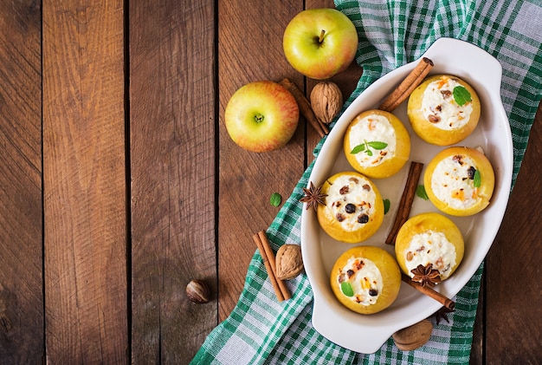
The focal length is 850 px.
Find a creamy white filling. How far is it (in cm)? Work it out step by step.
Pixel: (351, 201)
Edge pixels: (345, 175), (357, 229)
Size in pixels = √((357 − 345)² + (229 − 175)²) = 55 px
Real size ≈ 5.2 cm
Distance = focal length × real size ÷ size in pixels = 850 × 5.2 ÷ 55 = 80.4 cm
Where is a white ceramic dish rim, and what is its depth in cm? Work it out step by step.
Pixel: (478, 225)
Edge pixels: (340, 345), (483, 51)
Size in pixels = √((483 − 340)² + (345 − 51)²) = 327 px
Real size ≈ 31.1 cm
Distance = focal length × real size ÷ size in pixels = 850 × 31.1 ÷ 327 = 80.8 cm
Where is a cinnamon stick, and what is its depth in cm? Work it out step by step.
Pixel: (405, 200)
Edge pixels: (390, 244), (419, 162)
Size in pixels = √((419 − 390)² + (244 − 162)²) = 87 px
Real size ≈ 8.5 cm
Distance = focal length × real size ÷ size in pixels = 850 × 8.5 ÷ 87 = 83.0 cm
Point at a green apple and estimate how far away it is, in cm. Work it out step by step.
Pixel: (261, 116)
Edge pixels: (226, 127), (297, 105)
Size in pixels = √((297 − 226)² + (127 − 105)²) = 74 px
Real size ≈ 7.5 cm
Distance = focal length × real size ÷ size in pixels = 850 × 7.5 ÷ 74 = 86.1 cm
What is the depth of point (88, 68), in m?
0.92
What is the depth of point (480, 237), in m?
0.81
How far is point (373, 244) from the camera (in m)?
0.84
